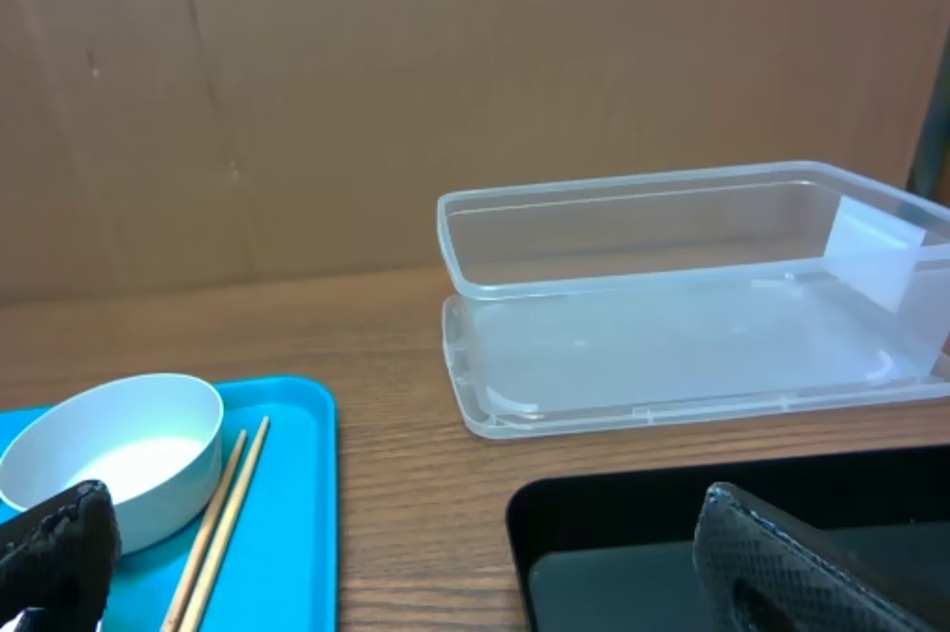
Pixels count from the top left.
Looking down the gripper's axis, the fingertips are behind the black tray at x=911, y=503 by 16 cm.
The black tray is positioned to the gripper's right.
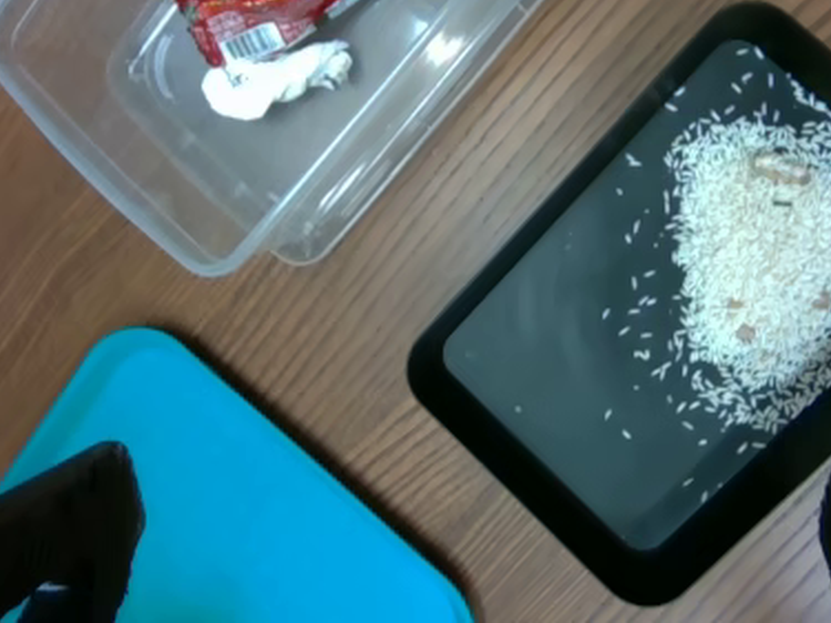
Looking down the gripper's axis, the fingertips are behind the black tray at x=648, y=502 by 23 cm.
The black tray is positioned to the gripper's right.
